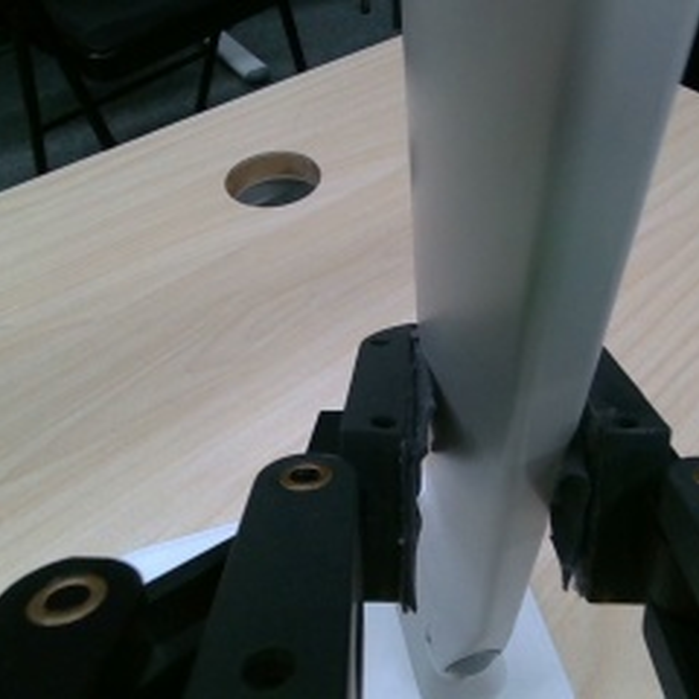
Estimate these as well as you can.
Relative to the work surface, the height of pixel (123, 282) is 0.0 in.
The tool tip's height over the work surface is 4.1 in.
